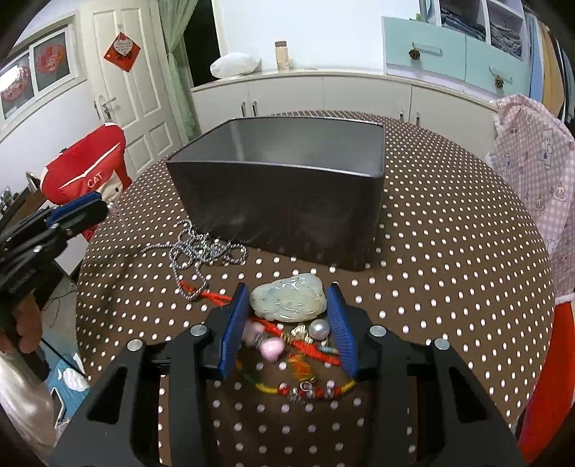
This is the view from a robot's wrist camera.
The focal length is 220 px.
Question: Pixel (203, 108) — depth? Reply in plain English.
Answer: The z-distance from the camera to pixel (203, 108) is 105.8 cm.

Question: Distance of pixel (138, 312) from the lens? Reply in plain English.
Answer: From the lens, pixel (138, 312) is about 12.7 cm away.

Question: Need depth of pixel (175, 66) from the camera. Reply in plain English.
Answer: The image puts pixel (175, 66) at a depth of 154.7 cm.

Question: does pixel (203, 283) sit closer to the lens than pixel (270, 184) does
Answer: No

